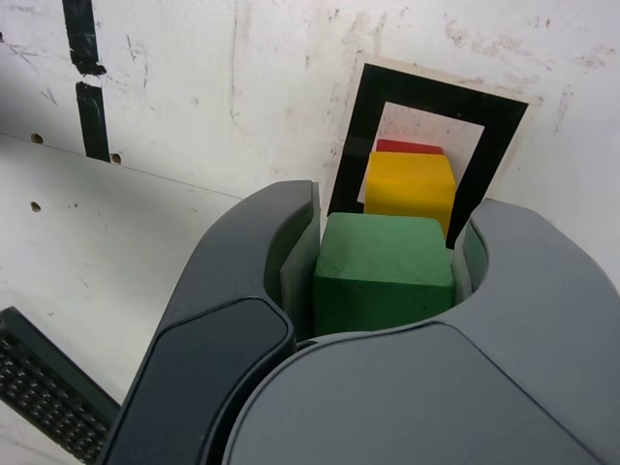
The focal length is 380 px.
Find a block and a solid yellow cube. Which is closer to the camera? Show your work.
Block: pixel (384, 144), depth ≈ 23.8 cm
Solid yellow cube: pixel (408, 184), depth ≈ 17.8 cm
Comparison: 17.8 < 23.8
Closer: solid yellow cube
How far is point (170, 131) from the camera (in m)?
0.264
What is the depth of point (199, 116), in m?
0.255
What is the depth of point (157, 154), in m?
0.275
